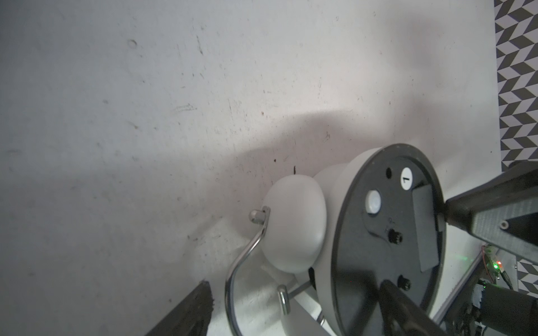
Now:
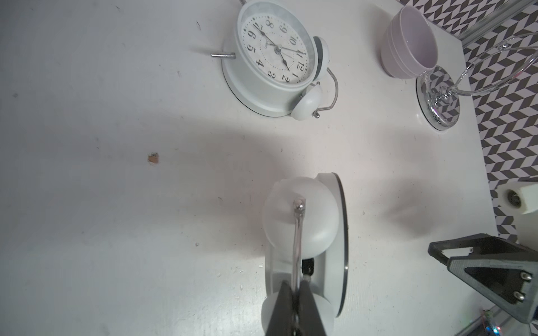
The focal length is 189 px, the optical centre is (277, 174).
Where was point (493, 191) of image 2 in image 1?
[499, 97]
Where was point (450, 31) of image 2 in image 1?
out of view
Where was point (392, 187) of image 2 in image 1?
[388, 93]
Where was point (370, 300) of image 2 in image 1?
hidden
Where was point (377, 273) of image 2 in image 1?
hidden
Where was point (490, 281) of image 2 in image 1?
moved
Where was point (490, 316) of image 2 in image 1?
[492, 253]
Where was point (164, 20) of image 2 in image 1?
out of view
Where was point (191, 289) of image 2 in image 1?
out of view
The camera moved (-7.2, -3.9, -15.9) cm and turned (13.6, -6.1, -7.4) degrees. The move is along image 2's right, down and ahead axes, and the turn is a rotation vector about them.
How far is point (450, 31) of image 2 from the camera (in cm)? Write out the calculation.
Same point in image 1: out of view, so can't triangulate
Depth by eye ≈ 57.4 cm
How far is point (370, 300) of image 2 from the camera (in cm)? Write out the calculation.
Same point in image 1: hidden, so can't triangulate
Depth by eye ≈ 29.5 cm
